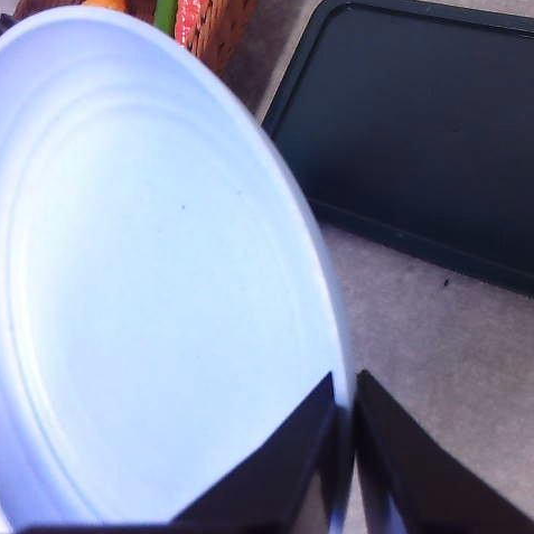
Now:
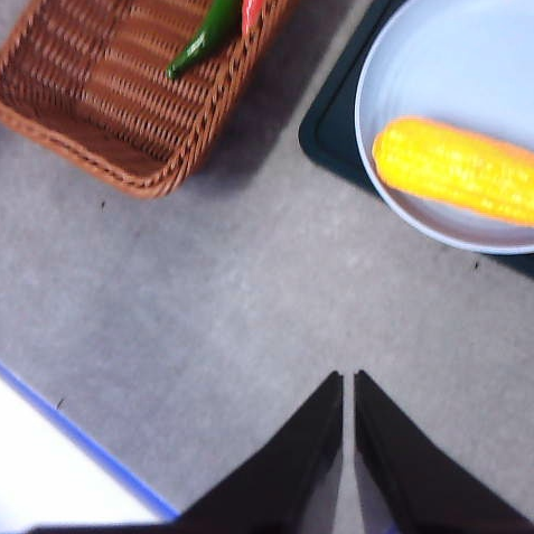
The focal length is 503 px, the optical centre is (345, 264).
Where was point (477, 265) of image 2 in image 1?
[447, 282]
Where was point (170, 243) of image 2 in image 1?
hidden
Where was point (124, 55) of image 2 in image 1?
hidden
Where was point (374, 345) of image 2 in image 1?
hidden
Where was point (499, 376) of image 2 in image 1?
[487, 408]
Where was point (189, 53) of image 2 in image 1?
hidden
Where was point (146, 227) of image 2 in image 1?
hidden
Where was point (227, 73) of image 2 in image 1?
hidden
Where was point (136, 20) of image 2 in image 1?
hidden
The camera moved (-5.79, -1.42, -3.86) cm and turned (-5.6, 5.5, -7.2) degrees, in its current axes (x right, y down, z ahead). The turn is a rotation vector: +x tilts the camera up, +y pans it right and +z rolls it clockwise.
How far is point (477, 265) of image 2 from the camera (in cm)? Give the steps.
Same point in image 1: (447, 282)
Lens distortion: small
Without the rotation = (447, 282) rotated by (5.6, -5.5, 7.2) degrees = (398, 242)
Shift in x = 398 - 477 = -79 px
Pixels from centre = 398 - 345 = 53 px
Depth = (focal length × move right - pixels from centre × move ahead) / shift = (503 × (-5.79) - 53 × (-3.86)) / (-79) = (-2912.37 - (-204.58)) / (-79) = -2707.79 / (-79) = 34.3 cm
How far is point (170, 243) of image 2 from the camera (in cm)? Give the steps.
Same point in image 1: hidden, so can't triangulate
Depth ≈ 39.6 cm
